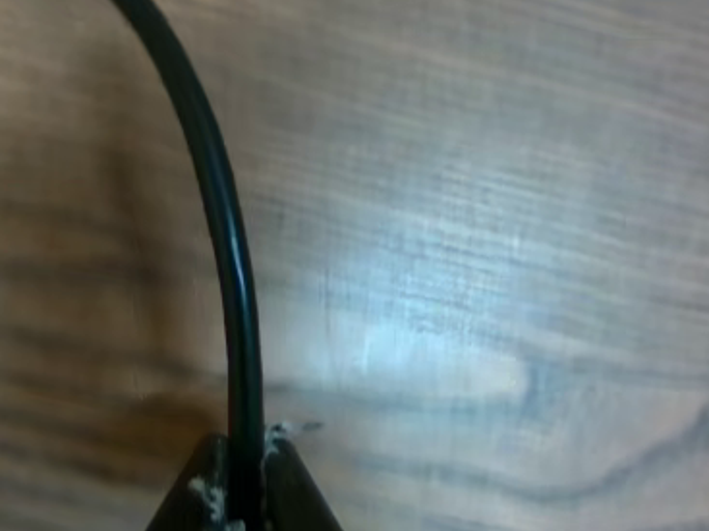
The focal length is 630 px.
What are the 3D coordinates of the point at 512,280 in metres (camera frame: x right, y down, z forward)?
(0.031, 0.003, 0.131)

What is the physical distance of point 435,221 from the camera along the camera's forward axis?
129 millimetres

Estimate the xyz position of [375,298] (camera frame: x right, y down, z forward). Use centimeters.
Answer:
(0.4, 0.6, 12.6)

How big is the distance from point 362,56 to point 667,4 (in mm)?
65

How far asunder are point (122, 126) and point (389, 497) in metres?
0.089

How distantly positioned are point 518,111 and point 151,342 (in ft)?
0.285

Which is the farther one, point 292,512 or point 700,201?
point 700,201

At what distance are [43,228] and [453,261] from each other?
8.1cm

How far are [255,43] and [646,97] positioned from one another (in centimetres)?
8.1

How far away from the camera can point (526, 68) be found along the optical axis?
0.438 feet

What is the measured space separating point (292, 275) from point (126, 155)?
0.040 meters

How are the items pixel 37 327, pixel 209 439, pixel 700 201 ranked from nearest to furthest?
pixel 209 439 → pixel 37 327 → pixel 700 201

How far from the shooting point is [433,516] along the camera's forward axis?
12.6 cm

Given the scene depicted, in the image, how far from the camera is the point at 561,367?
0.432 feet

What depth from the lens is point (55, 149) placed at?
0.116 meters

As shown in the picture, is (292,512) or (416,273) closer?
(292,512)

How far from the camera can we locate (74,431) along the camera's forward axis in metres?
0.114

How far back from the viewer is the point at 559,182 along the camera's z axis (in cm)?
13.3

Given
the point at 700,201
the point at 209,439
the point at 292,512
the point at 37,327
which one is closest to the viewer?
the point at 292,512

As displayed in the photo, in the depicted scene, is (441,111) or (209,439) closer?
(209,439)

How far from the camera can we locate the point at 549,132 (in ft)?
0.439

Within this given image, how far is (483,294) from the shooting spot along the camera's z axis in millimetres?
130

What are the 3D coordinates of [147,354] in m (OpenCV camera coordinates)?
(-0.040, 0.017, 0.117)
